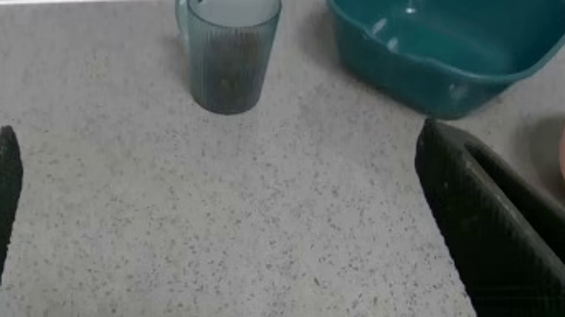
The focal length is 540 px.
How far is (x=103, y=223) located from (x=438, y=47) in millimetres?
433

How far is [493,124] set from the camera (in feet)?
1.88

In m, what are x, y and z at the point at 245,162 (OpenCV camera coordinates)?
(-0.036, 0.004, 0.495)

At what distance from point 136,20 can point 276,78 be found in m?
0.19

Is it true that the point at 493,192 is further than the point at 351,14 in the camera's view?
No

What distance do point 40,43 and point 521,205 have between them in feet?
1.92

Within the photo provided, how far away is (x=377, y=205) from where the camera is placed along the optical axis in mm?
484

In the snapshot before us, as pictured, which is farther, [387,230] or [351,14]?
[351,14]

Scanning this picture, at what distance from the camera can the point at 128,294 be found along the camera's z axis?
15.31 inches

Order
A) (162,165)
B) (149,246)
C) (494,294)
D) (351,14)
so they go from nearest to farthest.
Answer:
(494,294) < (149,246) < (162,165) < (351,14)

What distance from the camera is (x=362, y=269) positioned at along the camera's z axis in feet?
1.43

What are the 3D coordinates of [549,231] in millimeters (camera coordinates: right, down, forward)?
(43, 12, 99)

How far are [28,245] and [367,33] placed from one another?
0.35 meters

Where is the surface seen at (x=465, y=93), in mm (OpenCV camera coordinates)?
(157, -58, 514)

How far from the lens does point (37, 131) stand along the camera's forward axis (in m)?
0.48

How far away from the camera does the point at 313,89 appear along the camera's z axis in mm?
575

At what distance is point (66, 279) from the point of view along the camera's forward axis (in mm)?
387

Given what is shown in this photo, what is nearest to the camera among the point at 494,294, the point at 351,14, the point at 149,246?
the point at 494,294

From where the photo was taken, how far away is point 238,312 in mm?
395

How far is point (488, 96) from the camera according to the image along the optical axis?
1.713 ft

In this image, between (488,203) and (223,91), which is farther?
(223,91)

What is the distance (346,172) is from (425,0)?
27.5cm

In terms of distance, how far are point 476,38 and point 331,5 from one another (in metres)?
0.20
